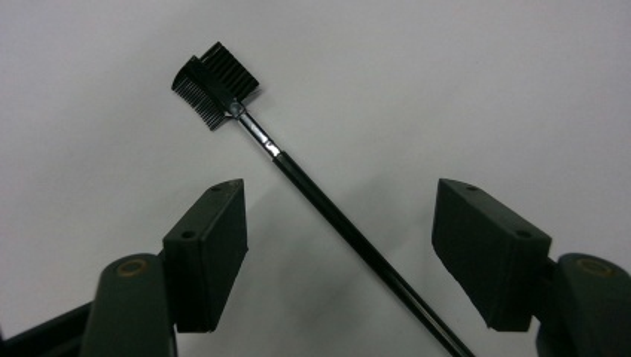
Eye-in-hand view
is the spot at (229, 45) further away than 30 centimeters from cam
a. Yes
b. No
b
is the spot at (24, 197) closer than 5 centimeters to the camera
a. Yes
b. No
b
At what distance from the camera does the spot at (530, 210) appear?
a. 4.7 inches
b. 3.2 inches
a
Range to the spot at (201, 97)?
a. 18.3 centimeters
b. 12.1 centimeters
b
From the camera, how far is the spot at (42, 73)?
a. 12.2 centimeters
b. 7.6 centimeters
a
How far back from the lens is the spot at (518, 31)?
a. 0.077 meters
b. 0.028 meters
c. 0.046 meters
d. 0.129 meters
d
